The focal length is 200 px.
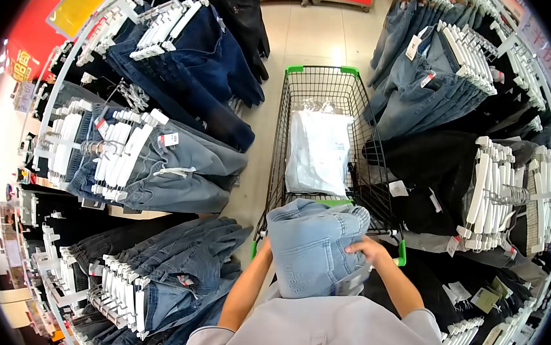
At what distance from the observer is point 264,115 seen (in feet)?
5.49

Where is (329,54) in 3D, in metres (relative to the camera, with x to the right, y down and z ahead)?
(0.526, -1.171, 1.651)

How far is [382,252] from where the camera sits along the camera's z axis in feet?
1.44

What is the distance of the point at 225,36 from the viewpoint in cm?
75.5

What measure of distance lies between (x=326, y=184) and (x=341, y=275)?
0.59m

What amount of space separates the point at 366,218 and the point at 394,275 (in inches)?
7.07

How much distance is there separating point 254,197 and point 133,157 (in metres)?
1.17

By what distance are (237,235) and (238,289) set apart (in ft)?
2.68

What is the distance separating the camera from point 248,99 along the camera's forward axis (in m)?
1.53

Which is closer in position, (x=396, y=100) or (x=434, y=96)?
(x=434, y=96)

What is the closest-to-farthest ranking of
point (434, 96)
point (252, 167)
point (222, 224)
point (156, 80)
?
point (434, 96)
point (156, 80)
point (222, 224)
point (252, 167)

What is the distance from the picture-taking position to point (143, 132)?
1.538ft

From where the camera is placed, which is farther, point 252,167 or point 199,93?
point 252,167

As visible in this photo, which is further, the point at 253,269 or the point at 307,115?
the point at 307,115

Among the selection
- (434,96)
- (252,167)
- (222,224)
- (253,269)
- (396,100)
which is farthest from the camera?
(252,167)

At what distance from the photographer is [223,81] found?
90.5 cm

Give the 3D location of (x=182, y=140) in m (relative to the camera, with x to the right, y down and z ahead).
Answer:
(-0.374, -0.131, 0.725)

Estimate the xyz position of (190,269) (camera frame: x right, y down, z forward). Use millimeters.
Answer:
(-328, 369, 642)

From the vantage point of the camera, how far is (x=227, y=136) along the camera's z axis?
1.40 m

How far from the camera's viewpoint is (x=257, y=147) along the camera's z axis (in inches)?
62.67

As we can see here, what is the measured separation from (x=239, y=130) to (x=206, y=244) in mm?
846

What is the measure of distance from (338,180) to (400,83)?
23.26 inches

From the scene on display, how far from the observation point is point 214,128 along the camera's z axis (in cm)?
135.8
